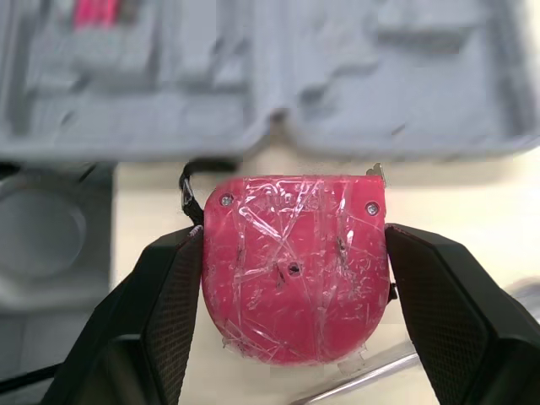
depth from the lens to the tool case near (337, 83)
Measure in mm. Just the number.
159

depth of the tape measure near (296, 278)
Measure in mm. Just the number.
96

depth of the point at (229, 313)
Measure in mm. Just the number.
95

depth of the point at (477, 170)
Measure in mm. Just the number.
162

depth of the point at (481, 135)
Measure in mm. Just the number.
156

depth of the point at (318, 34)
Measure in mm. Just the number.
160

